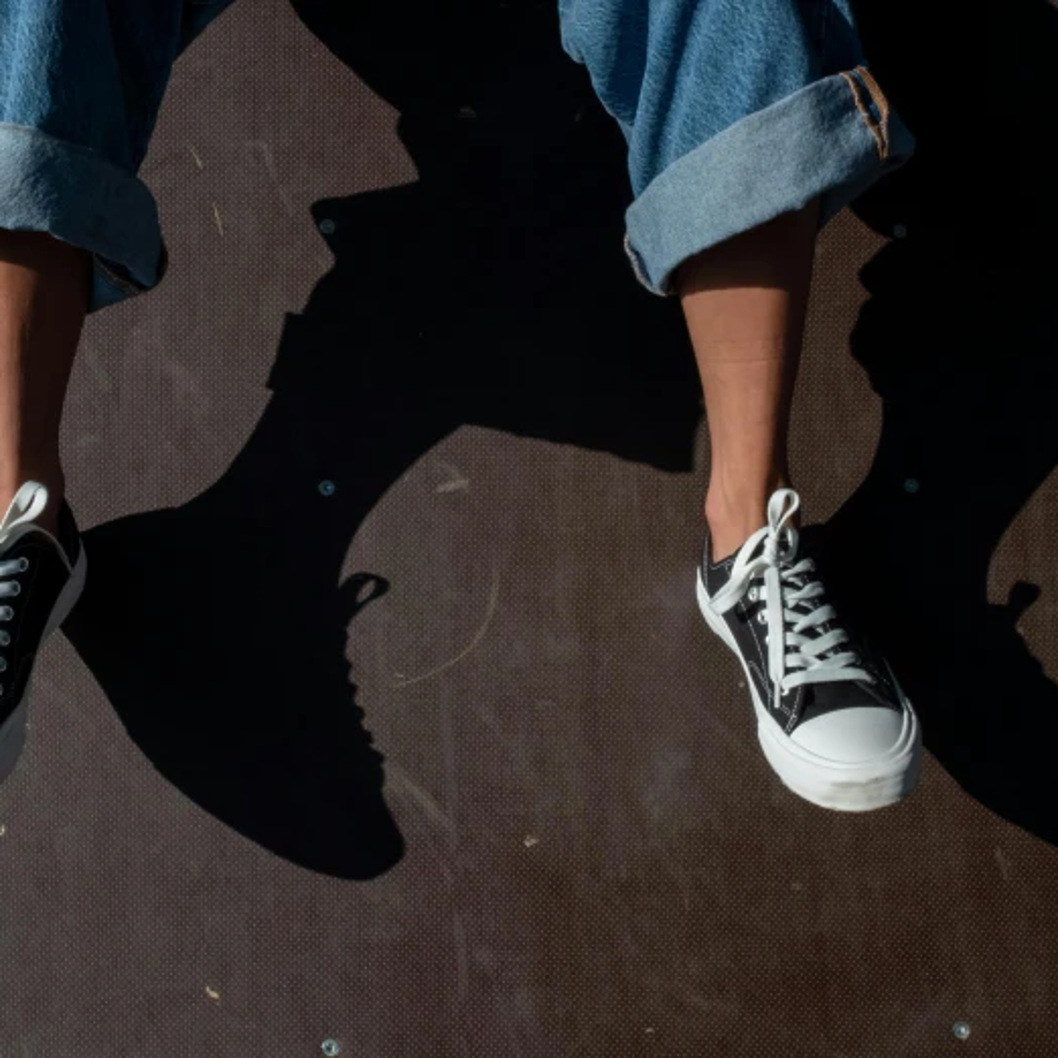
Q1. What's the depth of the rolled jeans cuff @ 767,171 in this frame (inches)? Number only.
A1. 32.7

Q2. Would the spot at 700,78 be farther from the viewpoint than the spot at 870,309?
A2. no

Q3. Less than 20 inches from the camera: is that where the spot at 378,682 is?
A3. no

Q4. the depth at the spot at 305,59 (inches)? Number only.
A4. 43.2

Q5. For the log: distance between the rolled jeans cuff @ 767,171 and the spot at 870,309 (inches)? Number only.
A5. 10.9

